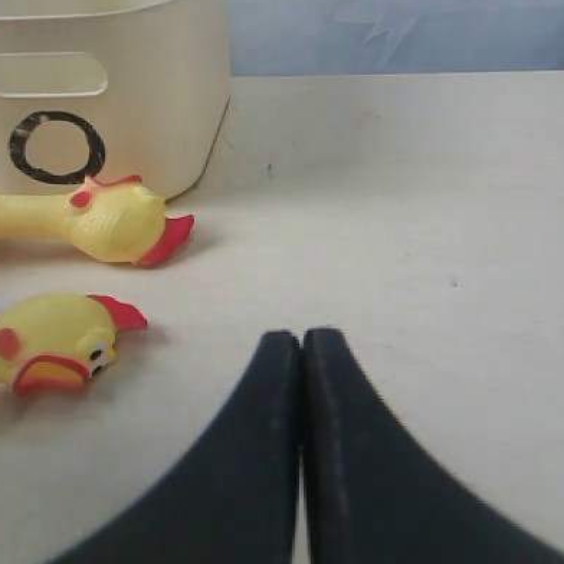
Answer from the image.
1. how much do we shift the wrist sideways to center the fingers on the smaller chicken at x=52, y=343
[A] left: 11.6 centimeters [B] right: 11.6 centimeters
A
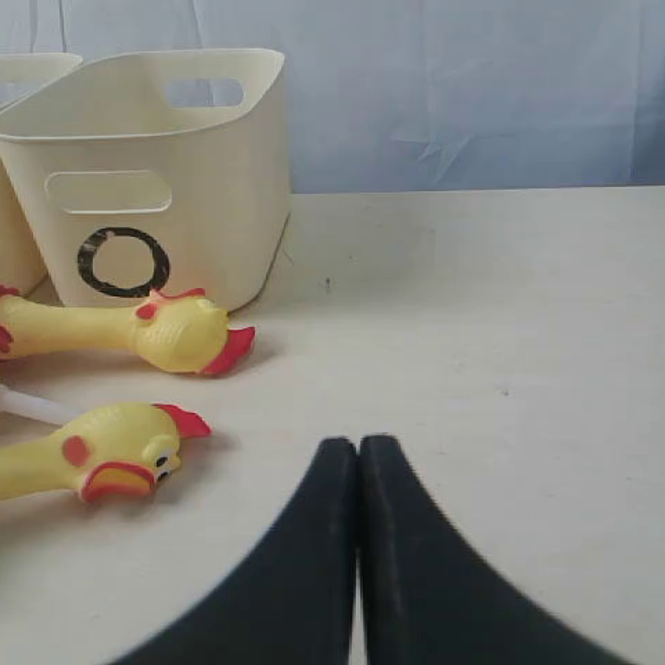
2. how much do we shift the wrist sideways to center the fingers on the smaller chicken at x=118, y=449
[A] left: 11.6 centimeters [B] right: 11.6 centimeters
A
